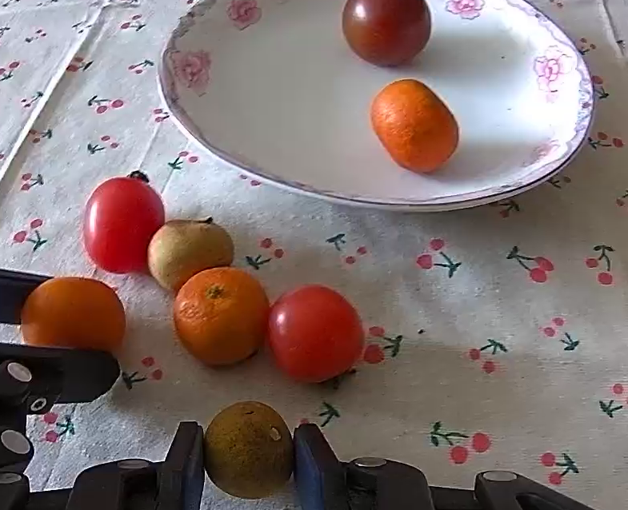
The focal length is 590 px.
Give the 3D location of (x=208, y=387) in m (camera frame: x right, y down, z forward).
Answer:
(-0.033, 0.042, 0.183)

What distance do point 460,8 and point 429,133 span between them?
0.118 m

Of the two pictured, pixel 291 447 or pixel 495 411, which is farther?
pixel 495 411

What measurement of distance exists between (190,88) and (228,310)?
0.359 feet

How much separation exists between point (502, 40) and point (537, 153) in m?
0.085

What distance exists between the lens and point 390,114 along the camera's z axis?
0.707 ft

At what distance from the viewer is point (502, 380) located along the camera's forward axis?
0.184 metres

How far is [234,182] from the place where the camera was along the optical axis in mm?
235

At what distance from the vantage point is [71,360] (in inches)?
6.20

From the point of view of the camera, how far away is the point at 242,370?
0.187 m

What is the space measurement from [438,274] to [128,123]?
6.11 inches

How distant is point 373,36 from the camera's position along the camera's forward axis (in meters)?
0.254

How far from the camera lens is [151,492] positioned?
9.5 cm

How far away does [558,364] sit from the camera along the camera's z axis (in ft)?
0.611

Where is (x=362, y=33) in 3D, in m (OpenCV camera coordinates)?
(0.023, -0.101, 0.256)

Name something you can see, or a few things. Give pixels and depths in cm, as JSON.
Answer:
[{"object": "dull yellow-green fruit", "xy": [249, 448], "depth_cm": 13.1}]

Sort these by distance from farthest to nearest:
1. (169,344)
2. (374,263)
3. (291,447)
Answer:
(374,263) > (169,344) > (291,447)

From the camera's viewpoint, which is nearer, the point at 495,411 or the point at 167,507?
the point at 167,507
